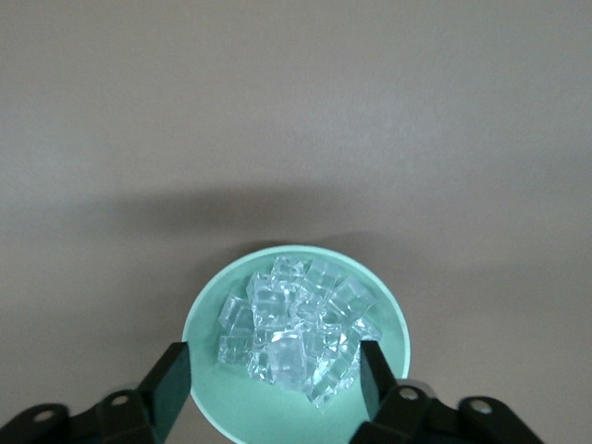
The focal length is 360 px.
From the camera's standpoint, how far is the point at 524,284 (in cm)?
25.6

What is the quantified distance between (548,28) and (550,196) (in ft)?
0.364

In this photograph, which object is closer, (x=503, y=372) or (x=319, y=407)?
(x=319, y=407)

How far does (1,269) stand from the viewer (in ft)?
0.852

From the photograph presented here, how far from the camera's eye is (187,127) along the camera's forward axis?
244 mm

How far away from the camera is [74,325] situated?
0.265 meters

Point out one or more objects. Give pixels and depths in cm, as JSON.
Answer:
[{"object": "bowl", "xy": [277, 416], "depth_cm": 24.2}, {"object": "ice", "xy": [297, 338], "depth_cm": 24.1}]

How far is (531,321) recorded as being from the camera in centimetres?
26.0

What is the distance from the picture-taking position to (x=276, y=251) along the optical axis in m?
0.209

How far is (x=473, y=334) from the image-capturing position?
0.859 ft

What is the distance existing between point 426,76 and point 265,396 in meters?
0.244

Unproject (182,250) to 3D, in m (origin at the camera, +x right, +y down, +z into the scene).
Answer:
(-0.083, 0.019, 0.256)

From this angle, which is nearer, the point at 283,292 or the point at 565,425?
the point at 283,292

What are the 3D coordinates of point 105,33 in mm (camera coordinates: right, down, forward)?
(-128, -127, 236)

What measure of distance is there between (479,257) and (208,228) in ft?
0.636

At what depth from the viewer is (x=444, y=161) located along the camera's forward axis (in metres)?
0.245

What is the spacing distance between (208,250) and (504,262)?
0.212 m
